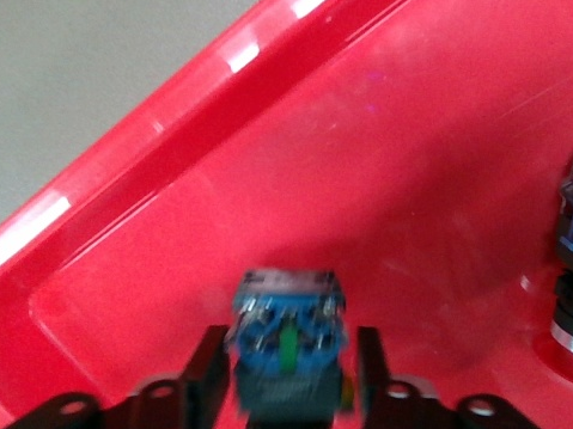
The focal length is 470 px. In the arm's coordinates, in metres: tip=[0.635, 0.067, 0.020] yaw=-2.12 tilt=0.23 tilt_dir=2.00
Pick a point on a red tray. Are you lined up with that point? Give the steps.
Red tray: pixel (379, 129)
Where the gripper would land: (291, 352)
Offset right in the picture ≈ 0.030 m
Offset up in the picture ≈ 0.074 m
Picture right, in the arm's axes = (cos(yaw), sin(yaw)) = (cos(-2.12), sin(-2.12)) = (-0.522, -0.853)
Picture up, in the arm's axes = (-sin(yaw), cos(yaw)) = (0.853, -0.522)
Move = offset right * picture right + offset up * picture up = 0.030 * (-0.522, -0.853) + 0.074 * (0.853, -0.522) = (0.047, -0.064) m
Goal = tip + move = (0.635, 0.067) + (0.047, -0.064) = (0.682, 0.003) m
Length of the move = sqrt(0.047^2 + (-0.064)^2) = 0.079 m
Lined up (within 0.02 m)? 0.079 >= 0.02, so no
